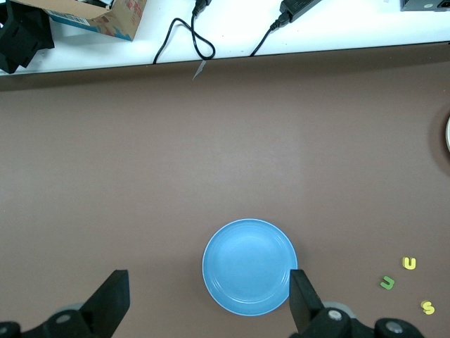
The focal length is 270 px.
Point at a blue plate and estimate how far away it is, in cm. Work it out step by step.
Position in the image: (249, 257)
Opposite edges: (233, 313), (263, 220)
Apparent span = √((263 - 233)² + (313 - 220)²) = 98 px
True span ≈ 20.1 cm
Depth = focal length · true span / apparent span = 270 · 20.1 / 98 = 55.4 cm
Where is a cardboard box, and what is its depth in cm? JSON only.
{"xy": [117, 21], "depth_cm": 58.2}
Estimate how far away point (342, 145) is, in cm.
61.1
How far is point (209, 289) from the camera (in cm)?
56.5
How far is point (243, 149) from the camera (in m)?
0.615
